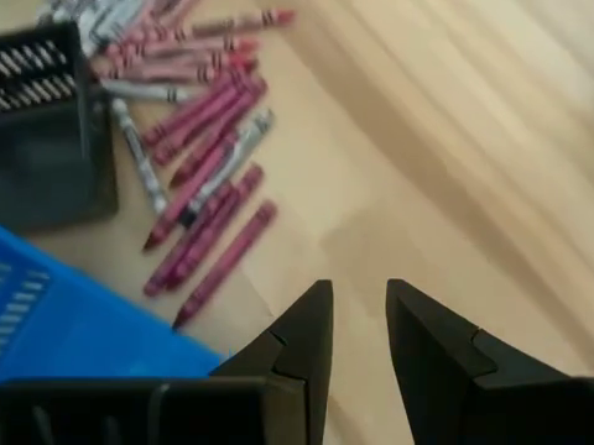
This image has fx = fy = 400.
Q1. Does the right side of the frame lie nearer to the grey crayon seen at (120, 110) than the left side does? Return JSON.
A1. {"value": "no"}

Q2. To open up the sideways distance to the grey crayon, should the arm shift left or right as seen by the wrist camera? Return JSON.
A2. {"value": "right"}

